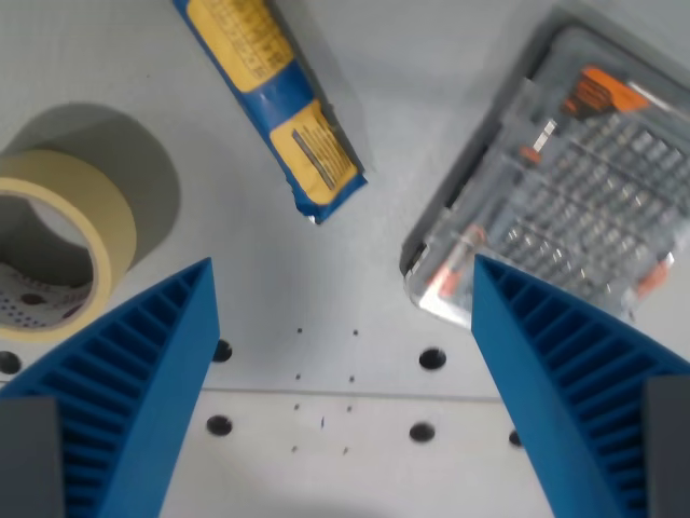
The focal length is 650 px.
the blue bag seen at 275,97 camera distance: 33 centimetres
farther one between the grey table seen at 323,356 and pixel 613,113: the grey table seen at 323,356
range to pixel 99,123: 36 centimetres
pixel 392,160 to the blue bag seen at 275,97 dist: 8 centimetres
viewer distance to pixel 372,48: 35 centimetres
